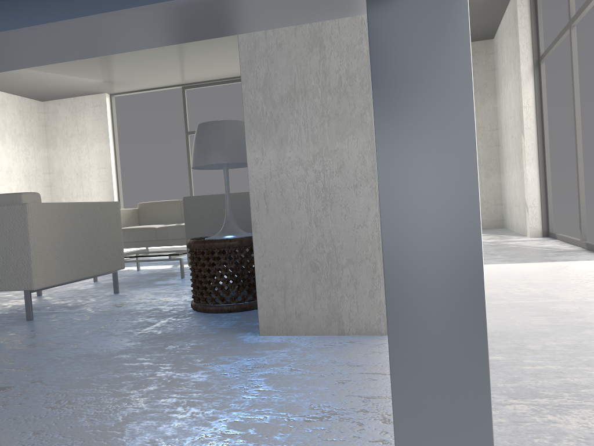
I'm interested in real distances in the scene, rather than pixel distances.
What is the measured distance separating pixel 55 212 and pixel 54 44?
2297 millimetres

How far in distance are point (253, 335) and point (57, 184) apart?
766 centimetres

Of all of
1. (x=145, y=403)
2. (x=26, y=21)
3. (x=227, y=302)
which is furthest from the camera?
(x=227, y=302)

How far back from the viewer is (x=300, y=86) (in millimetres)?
1876

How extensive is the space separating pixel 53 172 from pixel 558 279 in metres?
8.04

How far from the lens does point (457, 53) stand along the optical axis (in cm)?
52

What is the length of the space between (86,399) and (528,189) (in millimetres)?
4831

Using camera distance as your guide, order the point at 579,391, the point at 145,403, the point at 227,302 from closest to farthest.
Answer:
the point at 579,391, the point at 145,403, the point at 227,302

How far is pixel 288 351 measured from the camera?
1732 mm

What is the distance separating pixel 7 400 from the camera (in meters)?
1.43

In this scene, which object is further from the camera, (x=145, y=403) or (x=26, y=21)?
(x=145, y=403)

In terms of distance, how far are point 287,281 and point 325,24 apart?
944 millimetres

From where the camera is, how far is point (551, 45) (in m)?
4.58

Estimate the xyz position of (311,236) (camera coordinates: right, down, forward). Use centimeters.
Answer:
(5, 5, 189)

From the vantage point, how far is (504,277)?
289cm

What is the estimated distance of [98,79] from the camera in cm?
741

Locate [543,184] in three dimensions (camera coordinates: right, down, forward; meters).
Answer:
(2.45, -0.38, 5.11)

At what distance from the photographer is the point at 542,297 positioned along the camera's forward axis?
2.30m

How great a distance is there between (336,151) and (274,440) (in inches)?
42.3

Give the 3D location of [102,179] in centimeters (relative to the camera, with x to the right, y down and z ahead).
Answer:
(-315, -70, 833)

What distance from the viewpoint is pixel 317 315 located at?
1904 mm

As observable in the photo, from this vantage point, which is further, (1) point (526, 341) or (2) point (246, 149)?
(2) point (246, 149)

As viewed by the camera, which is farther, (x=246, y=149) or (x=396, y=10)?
(x=246, y=149)
